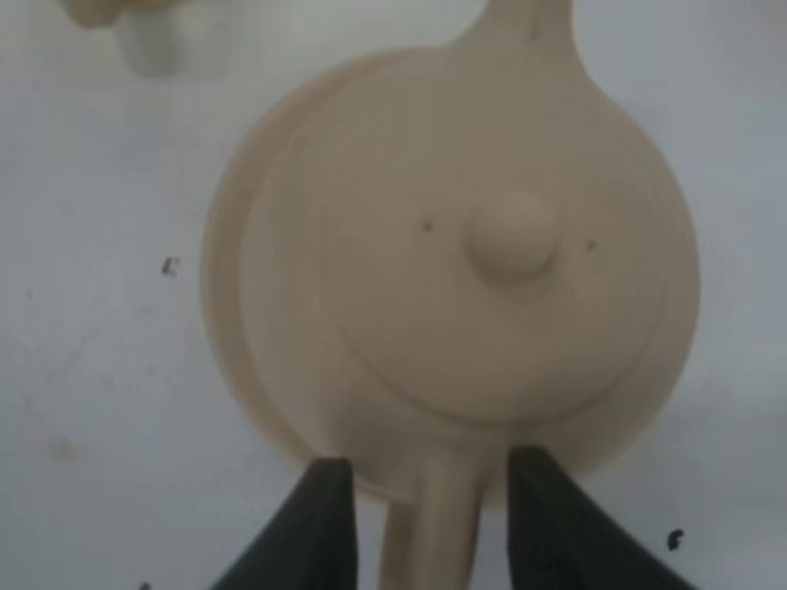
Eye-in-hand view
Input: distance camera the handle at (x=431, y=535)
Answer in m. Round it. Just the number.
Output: 0.13
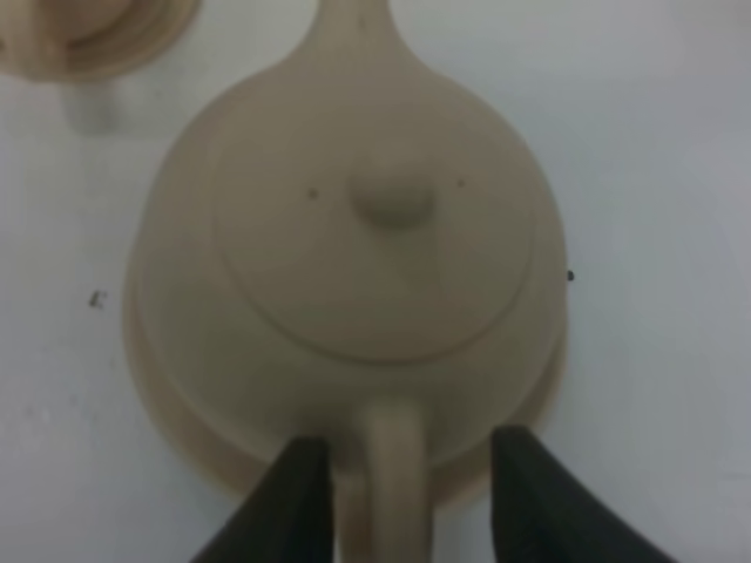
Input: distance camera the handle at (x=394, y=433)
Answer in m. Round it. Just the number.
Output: 0.11
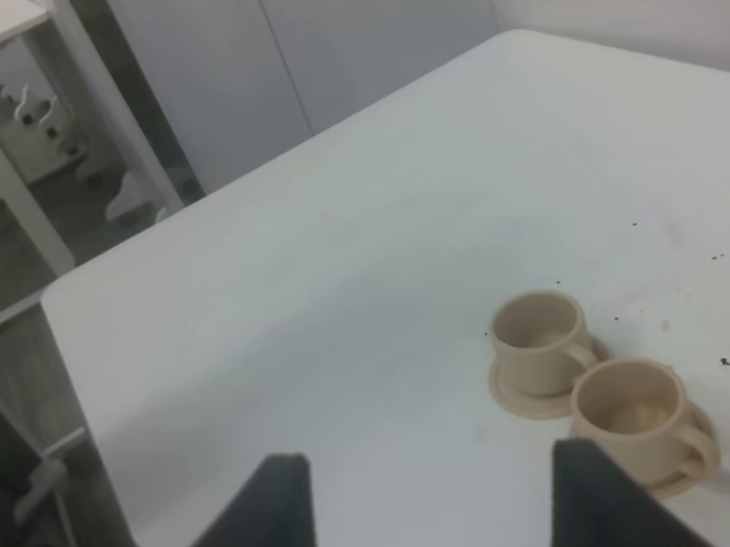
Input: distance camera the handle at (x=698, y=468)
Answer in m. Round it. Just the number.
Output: 0.39
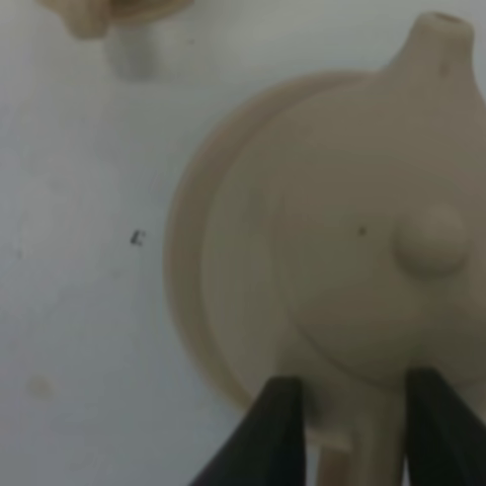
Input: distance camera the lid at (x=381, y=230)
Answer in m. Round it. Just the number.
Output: 0.12
